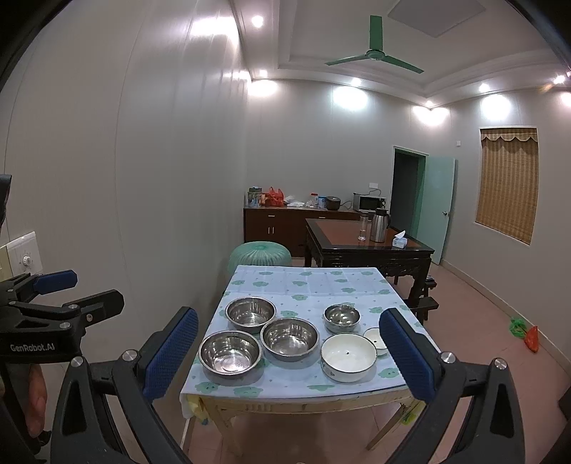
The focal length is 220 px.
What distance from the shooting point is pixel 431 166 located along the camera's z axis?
3367mm

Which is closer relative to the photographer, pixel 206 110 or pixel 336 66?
pixel 206 110

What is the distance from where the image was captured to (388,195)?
3.64 m

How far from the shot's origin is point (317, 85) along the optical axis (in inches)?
119.68

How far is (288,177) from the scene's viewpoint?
347.4 cm

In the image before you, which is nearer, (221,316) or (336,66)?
(221,316)

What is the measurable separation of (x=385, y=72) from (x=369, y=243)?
9.764ft

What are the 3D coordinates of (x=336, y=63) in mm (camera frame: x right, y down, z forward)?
(586, -2179, 1901)

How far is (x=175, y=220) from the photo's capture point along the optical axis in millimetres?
963

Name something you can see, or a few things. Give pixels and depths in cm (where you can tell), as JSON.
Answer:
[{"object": "tiny white dish", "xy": [373, 337]}, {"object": "white enamel bowl", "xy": [348, 356], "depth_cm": 58.7}, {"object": "small steel bowl", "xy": [342, 318], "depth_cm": 72.8}, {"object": "pale blue tablecloth", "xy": [307, 278], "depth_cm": 107.1}]

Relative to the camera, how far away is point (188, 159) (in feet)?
3.42

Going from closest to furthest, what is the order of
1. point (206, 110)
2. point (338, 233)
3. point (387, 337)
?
point (387, 337), point (206, 110), point (338, 233)

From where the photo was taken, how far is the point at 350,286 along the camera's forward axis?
1.01 m

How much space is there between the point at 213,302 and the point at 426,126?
15.435 ft

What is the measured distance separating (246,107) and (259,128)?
0.50 meters

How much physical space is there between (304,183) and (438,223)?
256.2 centimetres

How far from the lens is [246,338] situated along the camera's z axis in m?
0.59

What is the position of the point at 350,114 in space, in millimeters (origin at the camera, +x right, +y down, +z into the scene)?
(1108, -2281, 3210)
